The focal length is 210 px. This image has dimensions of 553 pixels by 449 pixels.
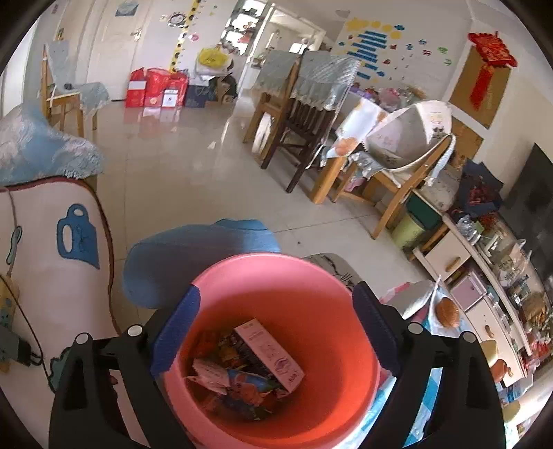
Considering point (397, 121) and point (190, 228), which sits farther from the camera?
point (397, 121)

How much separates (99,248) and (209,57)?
108.80 inches

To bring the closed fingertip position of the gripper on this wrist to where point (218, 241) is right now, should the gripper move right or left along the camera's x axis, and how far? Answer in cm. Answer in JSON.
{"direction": "left", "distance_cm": 7.7}

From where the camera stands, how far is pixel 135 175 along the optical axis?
39.50 inches

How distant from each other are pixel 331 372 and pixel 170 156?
1472mm

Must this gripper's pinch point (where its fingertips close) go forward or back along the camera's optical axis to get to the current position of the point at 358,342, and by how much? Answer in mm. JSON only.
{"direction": "forward", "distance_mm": 74}

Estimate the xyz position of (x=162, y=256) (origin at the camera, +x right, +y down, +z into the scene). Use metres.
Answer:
(-0.137, 0.033, 0.226)

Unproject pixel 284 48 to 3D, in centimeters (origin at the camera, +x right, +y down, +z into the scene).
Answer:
(13.3, -331.8, 287.3)

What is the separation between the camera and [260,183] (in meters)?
1.35

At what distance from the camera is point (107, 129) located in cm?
124.2

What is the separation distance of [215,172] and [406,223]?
137.4 centimetres

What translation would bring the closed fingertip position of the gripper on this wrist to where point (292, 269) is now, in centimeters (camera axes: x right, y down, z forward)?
(1.7, 1.2, 11.3)

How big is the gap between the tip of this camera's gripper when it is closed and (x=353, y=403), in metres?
0.16

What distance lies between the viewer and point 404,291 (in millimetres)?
379

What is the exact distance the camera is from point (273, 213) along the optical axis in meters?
1.17

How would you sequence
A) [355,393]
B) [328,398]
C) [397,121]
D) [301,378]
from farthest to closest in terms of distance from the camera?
[397,121], [301,378], [328,398], [355,393]

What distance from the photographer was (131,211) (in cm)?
83.3

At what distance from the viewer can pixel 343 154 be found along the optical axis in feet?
3.84

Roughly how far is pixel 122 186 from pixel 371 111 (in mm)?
1427

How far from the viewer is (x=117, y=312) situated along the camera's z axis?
505 mm

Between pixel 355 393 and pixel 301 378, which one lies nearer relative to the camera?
pixel 355 393

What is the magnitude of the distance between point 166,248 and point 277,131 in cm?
129.7

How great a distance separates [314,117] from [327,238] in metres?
0.70

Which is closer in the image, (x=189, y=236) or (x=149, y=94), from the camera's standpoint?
(x=189, y=236)

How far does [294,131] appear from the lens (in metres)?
1.24

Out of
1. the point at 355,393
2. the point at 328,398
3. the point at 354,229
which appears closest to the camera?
the point at 355,393

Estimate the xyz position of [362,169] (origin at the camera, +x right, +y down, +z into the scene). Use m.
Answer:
(0.553, -0.393, 1.287)
